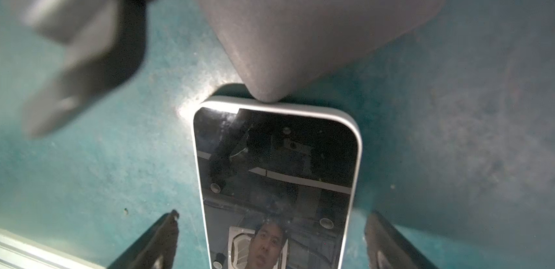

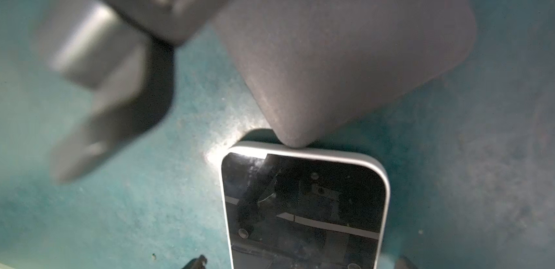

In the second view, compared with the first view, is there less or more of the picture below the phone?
Less.
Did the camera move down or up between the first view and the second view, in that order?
Up.
